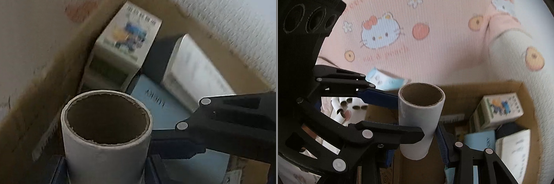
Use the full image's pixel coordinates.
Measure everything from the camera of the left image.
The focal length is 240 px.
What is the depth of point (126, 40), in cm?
23.0
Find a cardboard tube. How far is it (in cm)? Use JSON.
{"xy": [105, 152], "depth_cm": 10.1}
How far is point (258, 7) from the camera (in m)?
0.245
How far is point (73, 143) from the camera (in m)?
0.106
